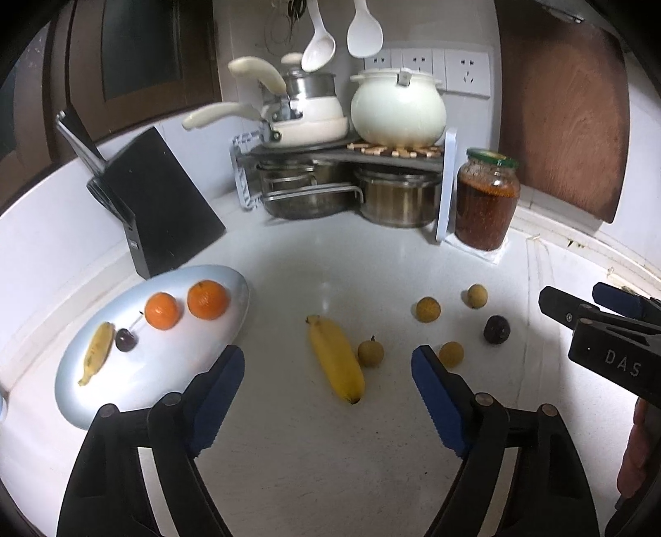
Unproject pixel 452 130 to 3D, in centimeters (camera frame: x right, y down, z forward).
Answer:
(17.3, -20.5, 27.3)

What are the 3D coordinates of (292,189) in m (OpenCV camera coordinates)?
(-0.061, -0.158, 0.418)

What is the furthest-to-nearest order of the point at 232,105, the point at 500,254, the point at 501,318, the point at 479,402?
the point at 500,254 > the point at 232,105 > the point at 501,318 > the point at 479,402

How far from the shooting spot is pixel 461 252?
0.34 meters

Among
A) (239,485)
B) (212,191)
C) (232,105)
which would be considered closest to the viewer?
(239,485)

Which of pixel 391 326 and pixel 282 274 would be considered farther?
pixel 282 274

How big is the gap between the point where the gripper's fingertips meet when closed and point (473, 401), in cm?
8.0

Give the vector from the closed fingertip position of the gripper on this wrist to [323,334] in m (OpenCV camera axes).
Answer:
(-0.003, 0.013, 0.091)

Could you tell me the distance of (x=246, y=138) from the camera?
1.429ft

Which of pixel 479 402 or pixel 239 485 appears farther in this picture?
pixel 239 485

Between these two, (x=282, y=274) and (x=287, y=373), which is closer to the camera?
(x=287, y=373)

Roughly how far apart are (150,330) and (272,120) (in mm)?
379

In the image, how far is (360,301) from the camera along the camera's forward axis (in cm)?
28.4

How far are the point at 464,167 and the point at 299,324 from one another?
1.025 ft

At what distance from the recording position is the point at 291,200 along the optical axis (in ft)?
1.42

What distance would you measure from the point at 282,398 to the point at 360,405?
2.59 inches

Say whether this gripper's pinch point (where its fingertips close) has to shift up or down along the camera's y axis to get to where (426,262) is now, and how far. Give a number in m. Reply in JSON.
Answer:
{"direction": "up", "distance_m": 0.059}

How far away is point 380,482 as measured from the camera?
13.4 centimetres

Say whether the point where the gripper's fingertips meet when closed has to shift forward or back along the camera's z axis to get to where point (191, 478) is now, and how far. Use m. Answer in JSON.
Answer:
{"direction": "back", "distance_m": 0.090}

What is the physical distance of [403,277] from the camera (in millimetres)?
310

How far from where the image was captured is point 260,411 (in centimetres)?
18.7

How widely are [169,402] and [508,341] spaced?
0.29 m

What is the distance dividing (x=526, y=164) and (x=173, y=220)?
0.60 m

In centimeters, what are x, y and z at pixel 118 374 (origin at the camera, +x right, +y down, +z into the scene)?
(-24.1, 10.9, 20.4)

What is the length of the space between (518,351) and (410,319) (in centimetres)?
12.8

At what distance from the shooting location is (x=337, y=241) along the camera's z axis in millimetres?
390

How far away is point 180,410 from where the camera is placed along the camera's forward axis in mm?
63
